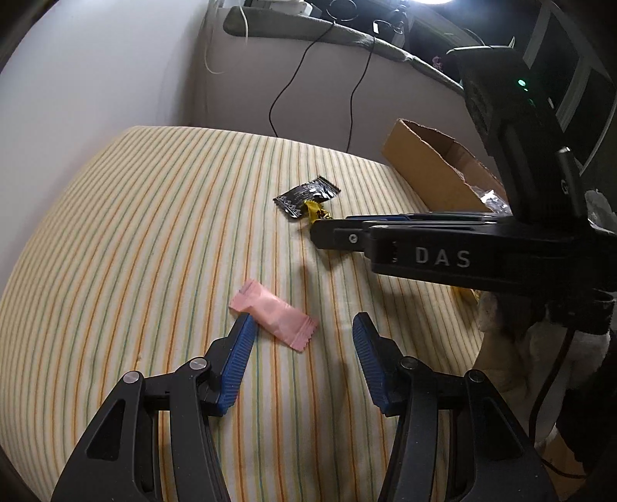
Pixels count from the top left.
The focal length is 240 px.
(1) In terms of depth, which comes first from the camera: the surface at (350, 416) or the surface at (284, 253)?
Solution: the surface at (350, 416)
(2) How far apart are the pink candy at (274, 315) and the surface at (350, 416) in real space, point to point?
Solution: 2.7 inches
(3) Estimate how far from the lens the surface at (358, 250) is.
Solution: 5.1 inches
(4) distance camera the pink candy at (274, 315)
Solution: 4.9 inches
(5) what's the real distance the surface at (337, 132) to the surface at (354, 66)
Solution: 7.1 inches
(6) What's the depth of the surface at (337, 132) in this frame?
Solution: 21.0 inches
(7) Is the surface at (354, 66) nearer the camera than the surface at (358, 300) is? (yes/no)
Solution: no
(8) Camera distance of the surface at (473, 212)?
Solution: 4.7 inches
